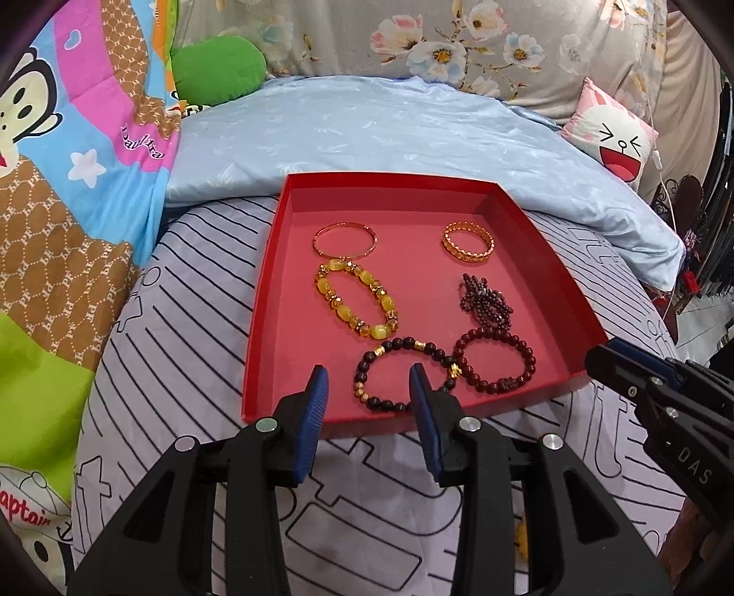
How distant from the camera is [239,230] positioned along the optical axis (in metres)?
0.276

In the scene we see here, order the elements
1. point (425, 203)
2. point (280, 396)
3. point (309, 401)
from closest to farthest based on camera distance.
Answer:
1. point (309, 401)
2. point (280, 396)
3. point (425, 203)

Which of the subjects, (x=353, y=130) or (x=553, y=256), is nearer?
(x=553, y=256)

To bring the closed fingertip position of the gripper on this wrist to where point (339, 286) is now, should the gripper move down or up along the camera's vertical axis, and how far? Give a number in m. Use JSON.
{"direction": "up", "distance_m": 0.044}

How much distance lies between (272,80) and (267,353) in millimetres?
1013

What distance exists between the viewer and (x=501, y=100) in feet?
2.736

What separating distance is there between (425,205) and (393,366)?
20.0cm

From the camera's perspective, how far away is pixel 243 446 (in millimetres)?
65

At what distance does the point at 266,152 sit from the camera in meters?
0.324

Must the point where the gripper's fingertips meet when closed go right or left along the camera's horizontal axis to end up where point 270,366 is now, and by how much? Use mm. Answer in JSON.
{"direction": "left", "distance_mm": 63}

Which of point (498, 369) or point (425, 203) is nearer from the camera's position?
point (498, 369)

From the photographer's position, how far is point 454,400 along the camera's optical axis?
0.302ft

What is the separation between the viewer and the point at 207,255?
9.80 inches

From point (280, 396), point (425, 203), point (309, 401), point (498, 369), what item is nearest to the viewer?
point (309, 401)

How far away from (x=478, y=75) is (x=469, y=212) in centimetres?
91.3

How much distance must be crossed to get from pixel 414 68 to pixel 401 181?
87.0 cm

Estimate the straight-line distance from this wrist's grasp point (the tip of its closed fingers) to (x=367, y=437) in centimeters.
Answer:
5.5

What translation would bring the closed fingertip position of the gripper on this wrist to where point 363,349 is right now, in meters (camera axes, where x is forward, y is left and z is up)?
(0.065, 0.002, -0.001)

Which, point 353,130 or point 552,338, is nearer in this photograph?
point 552,338

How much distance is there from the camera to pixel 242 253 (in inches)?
9.99

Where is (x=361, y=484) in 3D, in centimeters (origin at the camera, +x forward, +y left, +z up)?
(13.7, 0.3, -10.8)

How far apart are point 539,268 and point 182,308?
32.4cm

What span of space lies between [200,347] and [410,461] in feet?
0.551

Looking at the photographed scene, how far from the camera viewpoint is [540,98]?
0.758 m

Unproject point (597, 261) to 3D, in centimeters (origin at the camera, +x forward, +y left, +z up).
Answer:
(29.6, -32.2, 5.2)

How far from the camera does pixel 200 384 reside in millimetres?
166

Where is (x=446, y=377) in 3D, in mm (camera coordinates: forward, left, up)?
(183, -54, -54)
